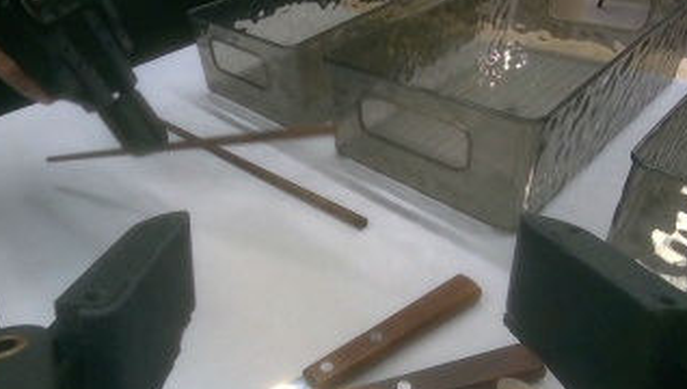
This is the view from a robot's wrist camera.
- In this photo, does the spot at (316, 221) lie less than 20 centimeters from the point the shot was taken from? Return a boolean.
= False
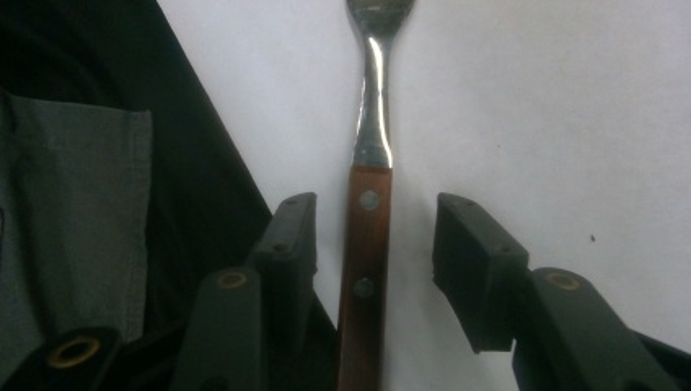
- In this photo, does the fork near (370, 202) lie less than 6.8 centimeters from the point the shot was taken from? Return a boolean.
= False
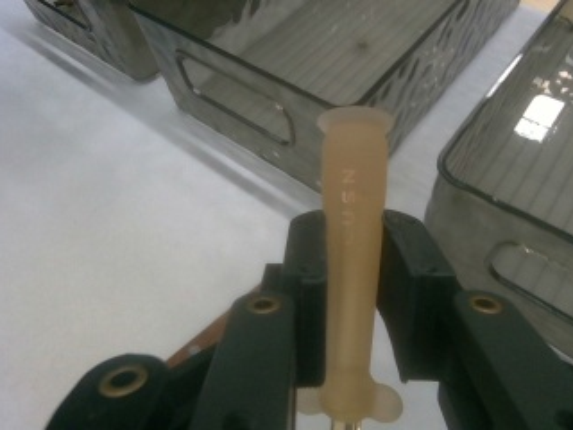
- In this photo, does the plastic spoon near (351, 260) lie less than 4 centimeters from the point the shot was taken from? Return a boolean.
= False
